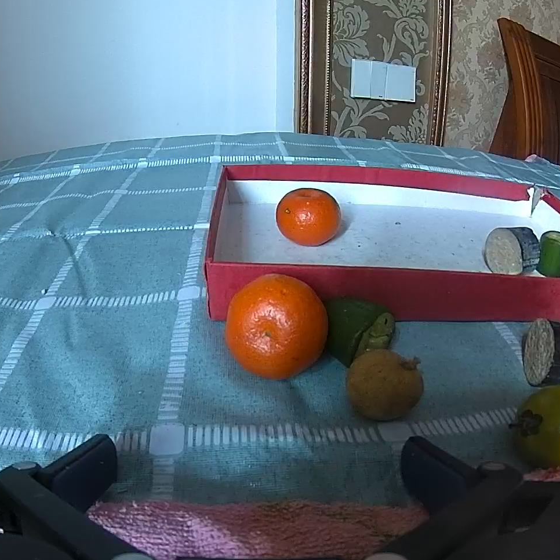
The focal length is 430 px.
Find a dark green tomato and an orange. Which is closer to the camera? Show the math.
Dark green tomato: pixel (553, 428), depth ≈ 12.8 cm
Orange: pixel (276, 317), depth ≈ 16.9 cm
Comparison: 12.8 < 16.9
Closer to the camera: dark green tomato
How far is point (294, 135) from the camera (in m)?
0.613
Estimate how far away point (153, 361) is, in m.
0.197
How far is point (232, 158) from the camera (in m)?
0.494
